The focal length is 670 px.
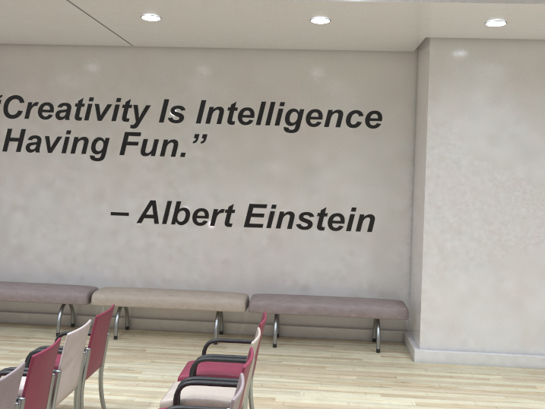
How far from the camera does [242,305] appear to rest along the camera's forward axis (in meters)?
7.79

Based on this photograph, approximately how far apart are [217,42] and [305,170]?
187 cm

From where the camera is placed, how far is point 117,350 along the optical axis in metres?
7.43

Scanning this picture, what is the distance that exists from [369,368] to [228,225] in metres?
2.46

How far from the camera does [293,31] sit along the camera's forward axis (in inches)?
279

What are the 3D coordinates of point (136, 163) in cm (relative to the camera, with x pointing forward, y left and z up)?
(838, 170, 52)

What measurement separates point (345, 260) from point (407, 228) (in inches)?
33.4

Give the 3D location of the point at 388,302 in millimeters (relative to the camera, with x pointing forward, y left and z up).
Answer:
(7846, -1342, -1125)

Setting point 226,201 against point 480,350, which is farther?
point 226,201

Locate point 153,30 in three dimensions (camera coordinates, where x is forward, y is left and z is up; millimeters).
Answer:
(7270, 1302, 1894)

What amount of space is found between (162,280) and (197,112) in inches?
84.0

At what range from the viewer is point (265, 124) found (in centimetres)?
825

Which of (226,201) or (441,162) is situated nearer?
(441,162)

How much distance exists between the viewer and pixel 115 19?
22.2 ft

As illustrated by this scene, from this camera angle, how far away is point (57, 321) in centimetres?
793

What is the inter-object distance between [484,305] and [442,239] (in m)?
0.84

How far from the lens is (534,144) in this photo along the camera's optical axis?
723 centimetres

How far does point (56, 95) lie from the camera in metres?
8.40

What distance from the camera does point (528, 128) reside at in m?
7.23

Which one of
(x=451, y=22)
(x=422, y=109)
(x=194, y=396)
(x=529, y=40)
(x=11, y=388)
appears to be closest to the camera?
(x=11, y=388)

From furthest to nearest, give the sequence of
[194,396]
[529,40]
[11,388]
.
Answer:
[529,40], [194,396], [11,388]

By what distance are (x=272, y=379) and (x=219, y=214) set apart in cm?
244

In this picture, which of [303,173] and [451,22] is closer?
[451,22]
